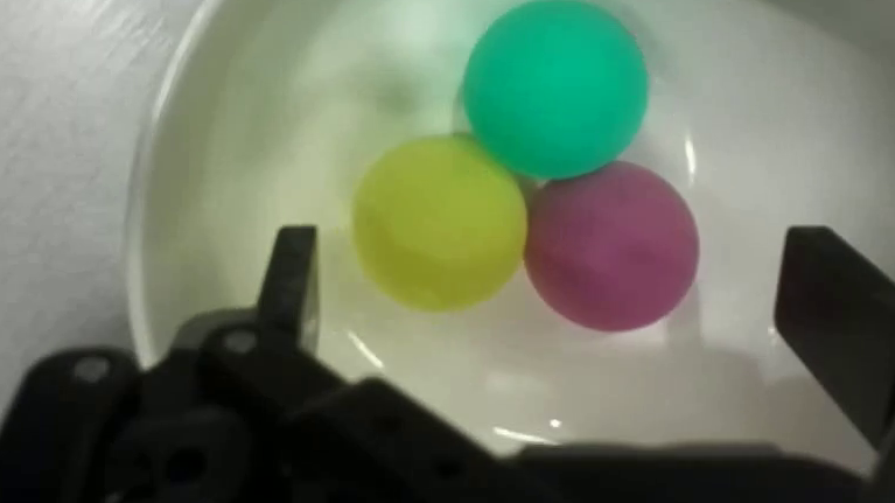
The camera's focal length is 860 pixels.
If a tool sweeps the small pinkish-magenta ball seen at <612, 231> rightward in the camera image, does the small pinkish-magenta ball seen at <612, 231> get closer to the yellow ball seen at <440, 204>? no
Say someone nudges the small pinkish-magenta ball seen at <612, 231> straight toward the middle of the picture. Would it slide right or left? left
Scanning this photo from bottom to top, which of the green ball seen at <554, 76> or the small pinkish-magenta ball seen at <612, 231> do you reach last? the green ball
